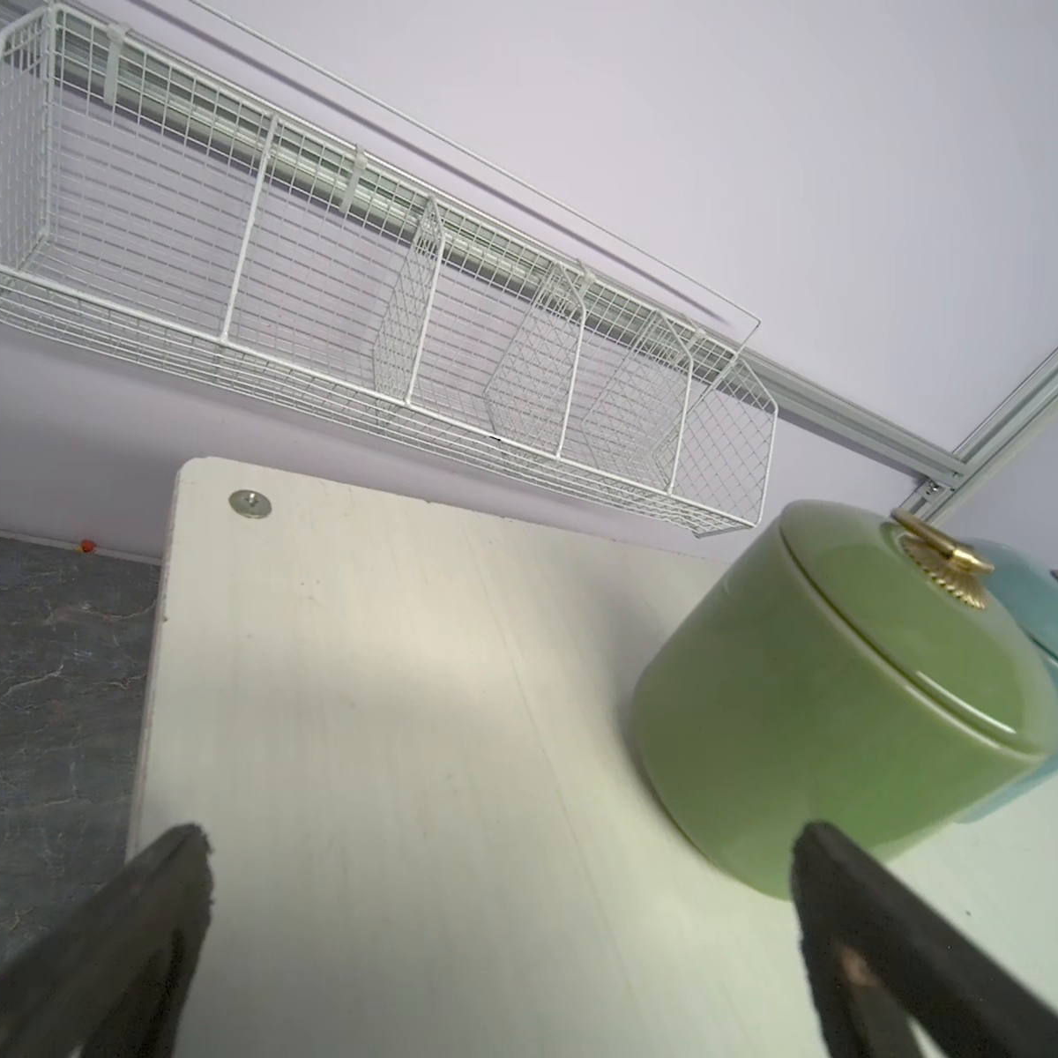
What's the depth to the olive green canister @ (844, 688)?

Roughly 5.2 inches.

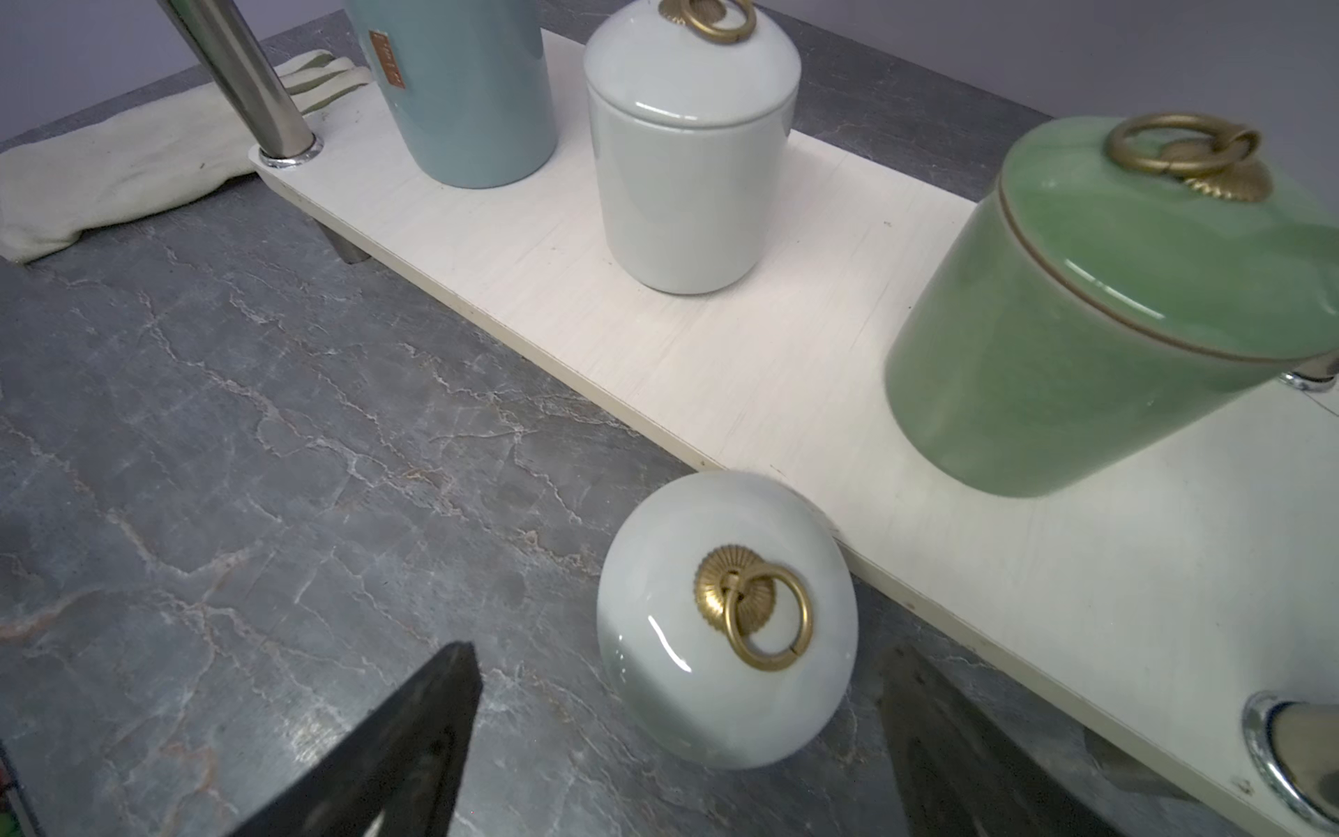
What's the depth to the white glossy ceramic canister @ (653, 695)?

Roughly 4.8 inches.

